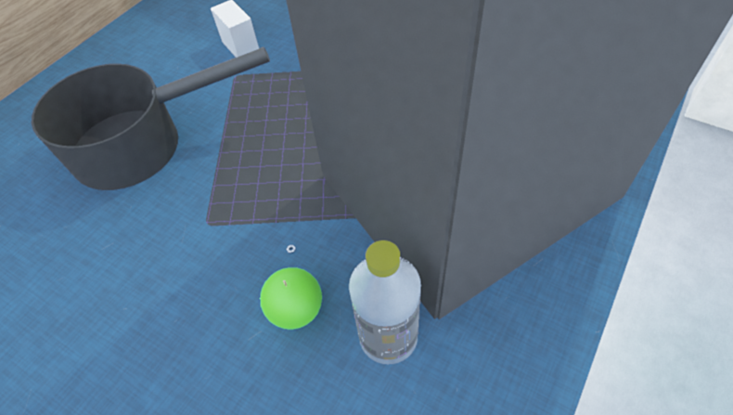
From the camera's viewpoint, the closer of the bottle at (x=386, y=304) and the box at (x=235, y=28) is the bottle.
Between point (x=250, y=277) and the pot at (x=112, y=110), the one lying at greater depth is the pot at (x=112, y=110).
Along the camera's viewing axis, point (x=159, y=338) is 60 centimeters out.
The nearer to the camera, of point (x=281, y=294) and point (x=108, y=84), is point (x=281, y=294).
Comparing point (x=223, y=36) with point (x=425, y=200), the nearer to the camera is point (x=425, y=200).
